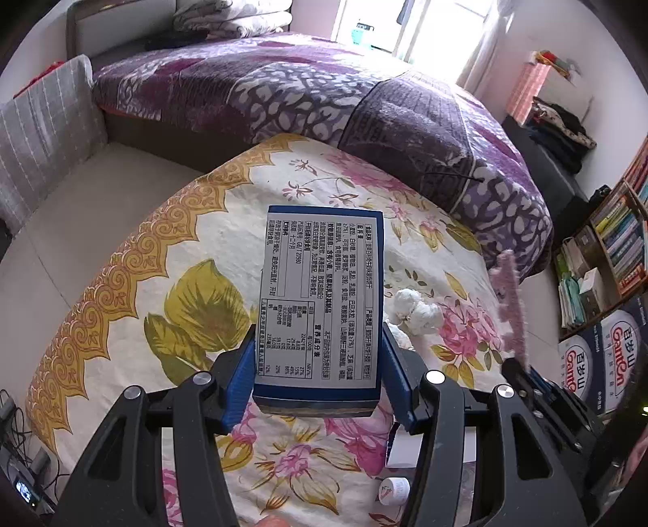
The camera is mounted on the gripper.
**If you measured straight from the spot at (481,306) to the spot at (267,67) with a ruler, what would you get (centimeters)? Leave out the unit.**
70.5

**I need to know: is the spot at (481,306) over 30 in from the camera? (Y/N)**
N.

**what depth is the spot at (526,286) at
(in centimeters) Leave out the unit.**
75.4

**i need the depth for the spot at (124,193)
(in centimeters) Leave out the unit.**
61.6

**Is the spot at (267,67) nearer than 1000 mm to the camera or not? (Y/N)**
Y.

